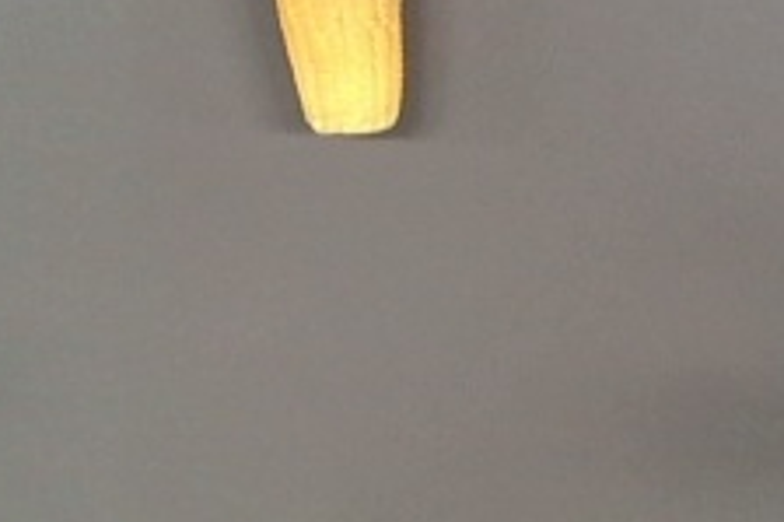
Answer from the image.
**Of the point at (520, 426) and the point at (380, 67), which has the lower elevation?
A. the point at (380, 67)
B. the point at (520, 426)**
B

